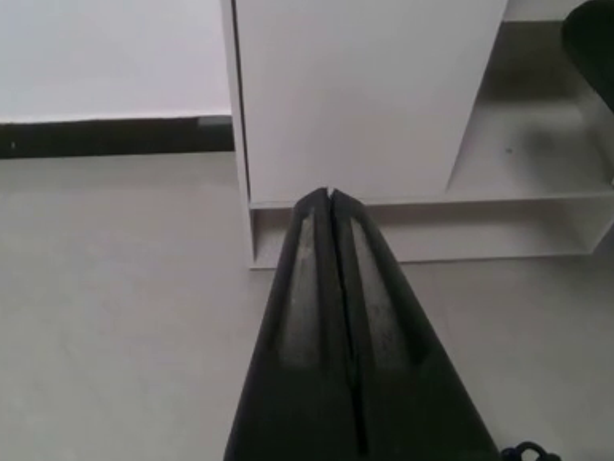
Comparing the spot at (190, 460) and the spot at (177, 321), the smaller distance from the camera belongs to the spot at (190, 460).
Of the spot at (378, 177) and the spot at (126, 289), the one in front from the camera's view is the spot at (378, 177).
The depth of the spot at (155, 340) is 24.8 in.
